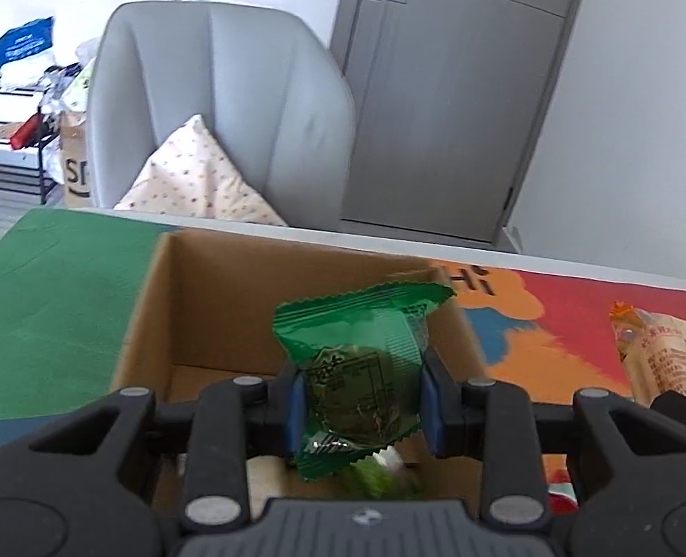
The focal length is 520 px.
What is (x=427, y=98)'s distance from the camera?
5.972ft

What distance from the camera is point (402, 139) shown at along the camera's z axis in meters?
1.91

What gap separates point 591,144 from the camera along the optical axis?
1525 mm

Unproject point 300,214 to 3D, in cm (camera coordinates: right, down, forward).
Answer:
(-7.7, -11.5, 92.8)

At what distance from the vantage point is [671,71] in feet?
3.68

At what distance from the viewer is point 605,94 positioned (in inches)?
57.02

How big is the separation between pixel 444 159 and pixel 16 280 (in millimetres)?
1806

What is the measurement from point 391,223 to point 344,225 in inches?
7.80

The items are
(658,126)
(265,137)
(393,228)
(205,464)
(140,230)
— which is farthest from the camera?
(393,228)

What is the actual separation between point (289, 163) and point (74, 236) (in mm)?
528

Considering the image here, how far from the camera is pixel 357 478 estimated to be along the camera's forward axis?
9.71 inches

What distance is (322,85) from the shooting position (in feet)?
2.79

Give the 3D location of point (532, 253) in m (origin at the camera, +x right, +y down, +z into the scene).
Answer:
(0.719, -0.087, 1.880)

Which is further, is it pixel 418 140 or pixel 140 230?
pixel 418 140

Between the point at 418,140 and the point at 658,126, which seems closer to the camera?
the point at 658,126

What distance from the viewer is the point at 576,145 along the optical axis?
1.62 metres

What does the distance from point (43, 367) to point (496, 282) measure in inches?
15.82
